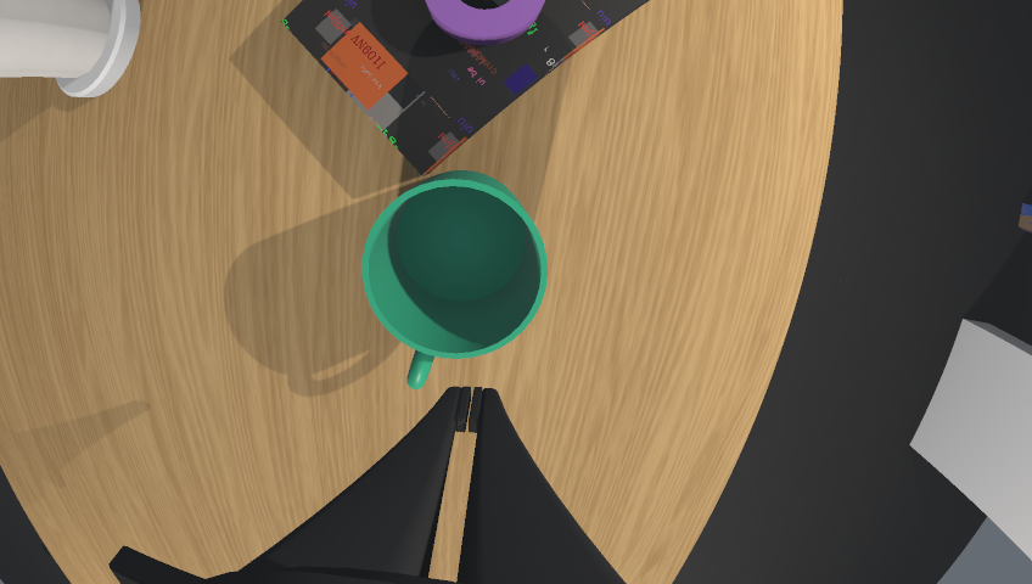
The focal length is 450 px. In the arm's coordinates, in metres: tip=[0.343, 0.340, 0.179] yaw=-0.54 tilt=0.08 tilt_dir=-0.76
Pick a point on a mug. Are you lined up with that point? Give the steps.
Mug: pixel (454, 269)
Where the gripper would land: (476, 261)
Offset right in the image ≈ -0.012 m
Offset up in the image ≈ -0.005 m
Image right, in the arm's axes = (cos(yaw), sin(yaw)) = (cos(-0.54), sin(-0.54)) = (0.858, -0.514)
Image up, in the arm's axes = (-sin(yaw), cos(yaw)) = (0.514, 0.858)
Move = offset right × image right + offset up × image up = -0.012 × (0.858, -0.514) + (-0.005) × (0.514, 0.858) = (-0.013, 0.002) m
Goal = tip + move = (0.343, 0.340) + (-0.013, 0.002) = (0.330, 0.342) m
Distance to move = √((-0.013)² + 0.002²) = 0.013 m
Lined up (within 0.02 m)? 0.013 < 0.02, so yes
